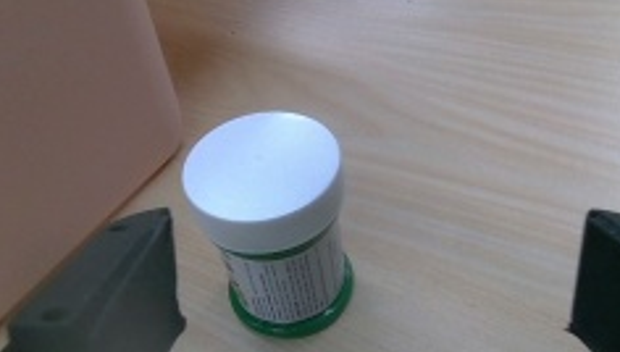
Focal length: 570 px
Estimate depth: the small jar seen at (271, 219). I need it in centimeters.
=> 12.9
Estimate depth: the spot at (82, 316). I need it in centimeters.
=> 6.7
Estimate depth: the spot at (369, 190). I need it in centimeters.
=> 20.6
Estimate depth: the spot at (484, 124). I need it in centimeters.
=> 22.4
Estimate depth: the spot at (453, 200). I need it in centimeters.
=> 19.7
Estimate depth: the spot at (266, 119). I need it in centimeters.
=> 15.5
